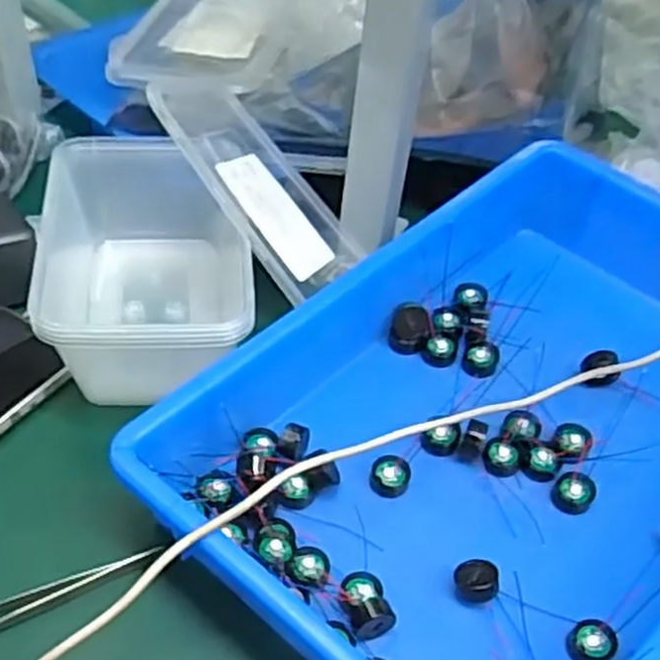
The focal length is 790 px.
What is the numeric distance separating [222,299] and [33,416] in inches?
5.42

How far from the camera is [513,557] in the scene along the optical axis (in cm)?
39.1

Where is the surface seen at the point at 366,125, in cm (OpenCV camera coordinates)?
(2.0, -11.2, 50.7)

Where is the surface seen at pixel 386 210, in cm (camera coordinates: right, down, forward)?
(3.5, -6.8, 53.6)

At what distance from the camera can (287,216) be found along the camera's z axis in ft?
1.67

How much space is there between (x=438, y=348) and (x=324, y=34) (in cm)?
28.4

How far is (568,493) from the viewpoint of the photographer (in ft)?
1.37

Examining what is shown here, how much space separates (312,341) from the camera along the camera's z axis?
44.1cm

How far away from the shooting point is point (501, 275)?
54.1cm

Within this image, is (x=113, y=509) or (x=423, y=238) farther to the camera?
(x=423, y=238)

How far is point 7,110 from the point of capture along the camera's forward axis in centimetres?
61.6

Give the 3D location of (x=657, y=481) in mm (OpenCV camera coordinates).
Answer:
(172, 83, 416)

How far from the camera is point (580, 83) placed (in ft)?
1.88

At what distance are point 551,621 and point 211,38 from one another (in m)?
0.52

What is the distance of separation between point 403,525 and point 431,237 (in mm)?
172

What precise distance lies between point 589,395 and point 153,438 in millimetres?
256

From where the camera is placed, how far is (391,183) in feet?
1.72

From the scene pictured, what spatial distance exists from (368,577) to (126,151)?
1.032 feet

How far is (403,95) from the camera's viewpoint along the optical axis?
0.49 m
